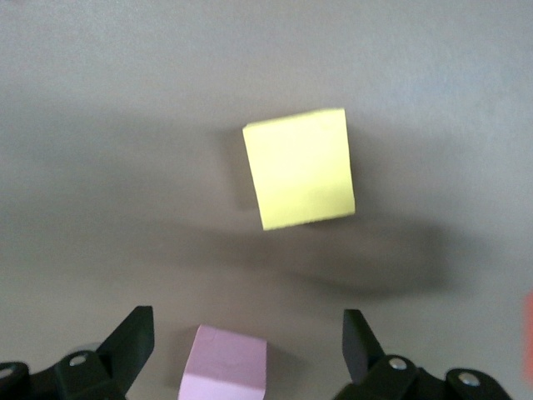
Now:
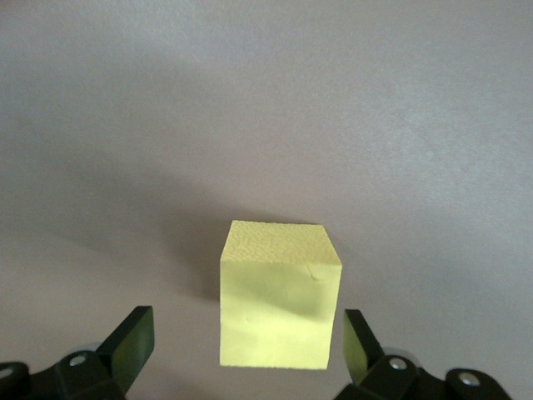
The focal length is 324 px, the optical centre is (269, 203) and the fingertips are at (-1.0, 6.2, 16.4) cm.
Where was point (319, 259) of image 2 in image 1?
[325, 112]
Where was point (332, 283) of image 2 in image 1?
[340, 126]
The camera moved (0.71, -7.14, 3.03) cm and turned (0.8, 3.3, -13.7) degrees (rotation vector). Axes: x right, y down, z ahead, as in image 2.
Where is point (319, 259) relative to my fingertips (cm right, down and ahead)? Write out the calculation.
In image 1: (325, 112)
Lens distortion: small
With the camera's turn undone = (325, 112) rotated by (-0.8, -3.3, 13.7) degrees = (325, 131)
Parallax in y = 131 - 259 = -128 px
Pixels from centre = 131 - 203 = -72 px
Depth = (focal length * move down - pixels from centre * move ahead) / parallax = (324 * (-7.14) - (-72) * 3.03) / (-128) = (-2313.36 - (-218.16)) / (-128) = -2095.2 / (-128) = 16.4 cm
Right of the camera = (x - centre x) * depth / focal length = (319 - 269) * 16.4 / 324 = 2.5 cm
Down from the camera = (y - centre y) * depth / focal length = (259 - 203) * 16.4 / 324 = 2.8 cm
From the fingertips = (right, down, depth) - fingertips = (2.5, 2.8, 16.4) - (-1.0, 6.2, 16.4) = (3.5, -3.4, 0.0) cm
Between the fingers? no
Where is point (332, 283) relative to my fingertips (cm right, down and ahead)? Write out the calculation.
In image 1: (340, 126)
Lens distortion: small
With the camera's turn undone = (340, 126) rotated by (-0.8, -3.3, 13.7) degrees = (336, 148)
Parallax in y = 148 - 283 = -135 px
Pixels from centre = 148 - 203 = -55 px
Depth = (focal length * move down - pixels from centre * move ahead) / parallax = (324 * (-7.14) - (-55) * 3.03) / (-135) = (-2313.36 - (-166.65)) / (-135) = -2146.71 / (-135) = 15.9 cm
Right of the camera = (x - centre x) * depth / focal length = (332 - 269) * 15.9 / 324 = 3.1 cm
Down from the camera = (y - centre y) * depth / focal length = (283 - 203) * 15.9 / 324 = 3.9 cm
From the fingertips = (right, down, depth) - fingertips = (3.1, 3.9, 15.9) - (-1.0, 6.2, 16.4) = (4.1, -2.3, -0.5) cm
Between the fingers? no
